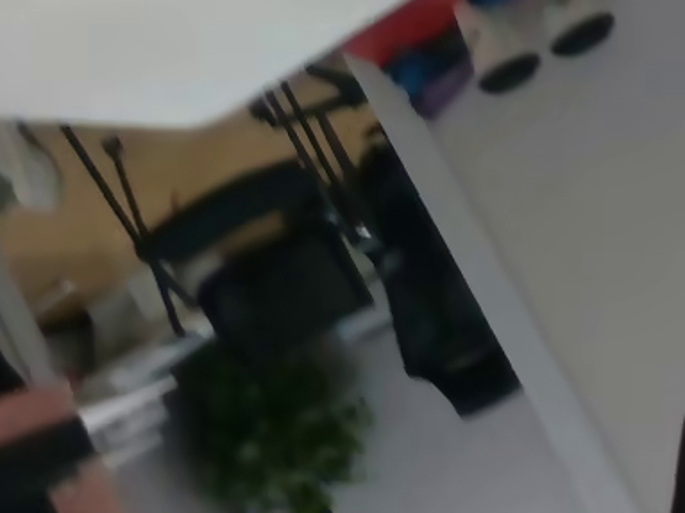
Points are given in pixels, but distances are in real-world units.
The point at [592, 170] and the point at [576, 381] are 1 foot apart.
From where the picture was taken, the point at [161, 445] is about 20 feet away.
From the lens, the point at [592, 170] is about 5 feet away.
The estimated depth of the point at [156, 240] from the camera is 10 feet.
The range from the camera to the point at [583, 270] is 6 feet.
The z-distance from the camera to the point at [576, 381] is 6 feet.
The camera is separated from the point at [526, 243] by 6 feet.
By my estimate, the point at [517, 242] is 6 feet from the camera.
